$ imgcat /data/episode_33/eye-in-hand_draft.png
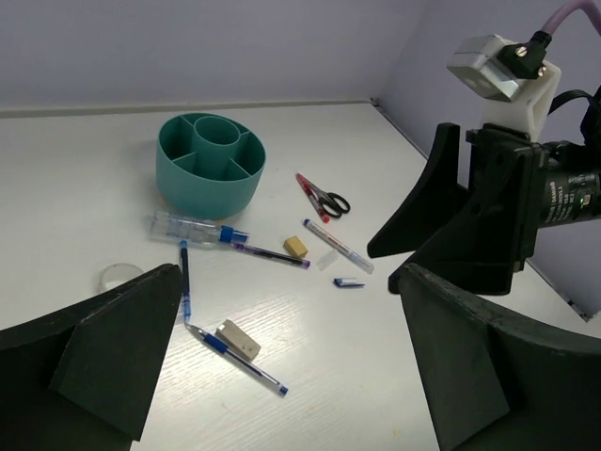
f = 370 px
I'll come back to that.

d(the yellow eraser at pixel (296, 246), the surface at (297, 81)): 0.46 m
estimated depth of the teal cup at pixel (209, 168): 0.50 m
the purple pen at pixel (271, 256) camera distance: 0.53 m
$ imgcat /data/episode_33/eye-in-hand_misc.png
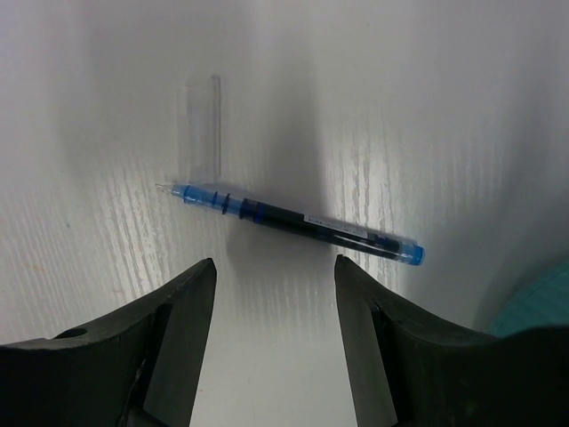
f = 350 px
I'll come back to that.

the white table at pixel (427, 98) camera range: 0.15 m
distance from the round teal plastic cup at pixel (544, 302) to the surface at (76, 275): 0.21 m
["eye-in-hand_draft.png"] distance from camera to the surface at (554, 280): 0.76 m
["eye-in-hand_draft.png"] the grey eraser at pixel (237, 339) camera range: 0.43 m
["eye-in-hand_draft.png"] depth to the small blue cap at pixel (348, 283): 0.55 m
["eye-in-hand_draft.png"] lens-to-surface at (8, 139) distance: 0.51 m
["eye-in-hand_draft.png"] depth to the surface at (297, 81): 0.84 m
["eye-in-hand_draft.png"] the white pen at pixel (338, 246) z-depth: 0.59 m
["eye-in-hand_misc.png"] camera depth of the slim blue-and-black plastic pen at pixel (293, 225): 0.16 m
